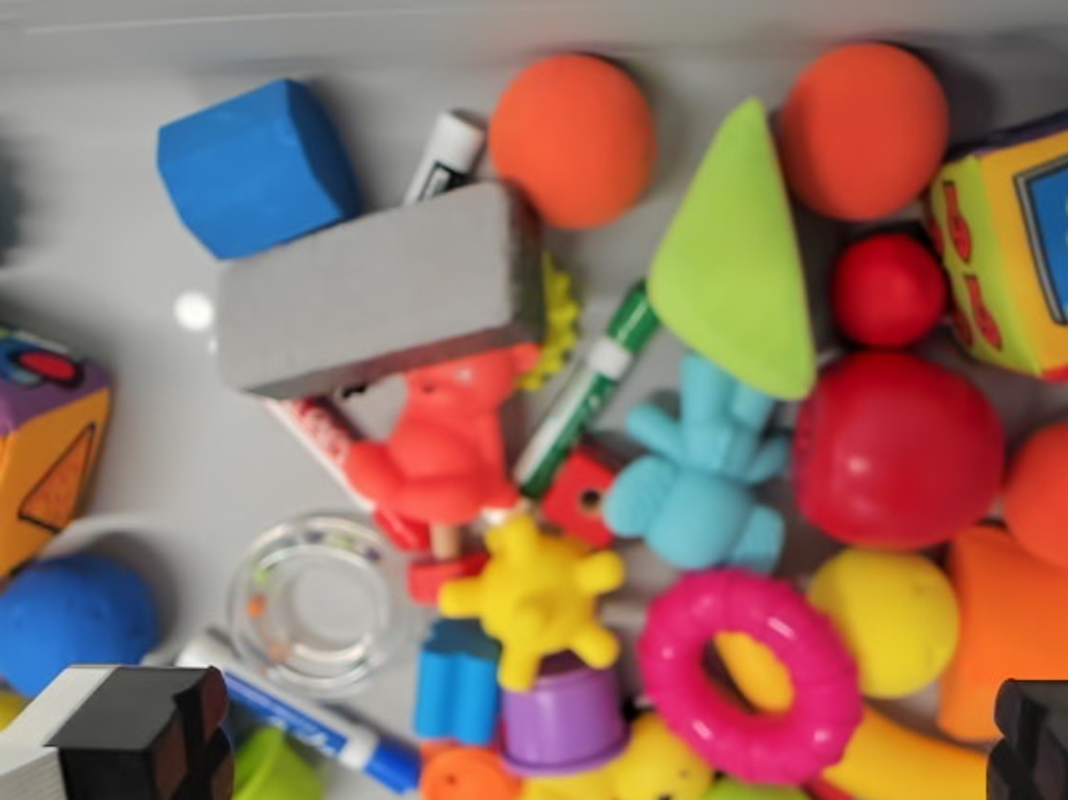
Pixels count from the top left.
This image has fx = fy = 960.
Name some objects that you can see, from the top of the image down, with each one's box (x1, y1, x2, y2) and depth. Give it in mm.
- orange ball: [779, 44, 948, 221], 326 mm
- orange ball: [489, 55, 657, 229], 329 mm
- blue block: [158, 80, 362, 259], 338 mm
- green triangular block: [647, 99, 817, 400], 315 mm
- grey block: [217, 183, 544, 398], 326 mm
- red ball: [830, 232, 948, 349], 350 mm
- green marker: [514, 282, 659, 499], 394 mm
- light blue toy figure: [603, 352, 790, 573], 379 mm
- red ball: [792, 352, 1003, 549], 344 mm
- yellow star toy: [440, 514, 624, 691], 380 mm
- pink ring: [640, 570, 862, 785], 375 mm
- blue block: [415, 619, 501, 747], 411 mm
- blue marker: [175, 630, 421, 794], 437 mm

